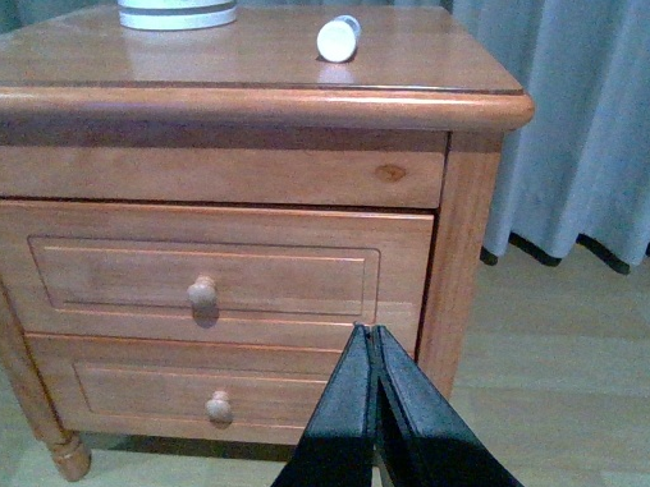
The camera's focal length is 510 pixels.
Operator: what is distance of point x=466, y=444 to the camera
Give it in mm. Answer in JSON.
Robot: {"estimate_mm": 68}
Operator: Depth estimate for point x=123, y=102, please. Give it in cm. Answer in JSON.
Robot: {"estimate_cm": 34.0}
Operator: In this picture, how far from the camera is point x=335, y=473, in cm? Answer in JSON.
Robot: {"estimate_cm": 6.4}
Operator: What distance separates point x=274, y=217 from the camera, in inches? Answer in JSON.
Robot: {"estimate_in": 15.5}
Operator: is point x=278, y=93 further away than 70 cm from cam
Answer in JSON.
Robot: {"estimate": false}
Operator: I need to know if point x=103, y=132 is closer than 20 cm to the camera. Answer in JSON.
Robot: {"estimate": false}
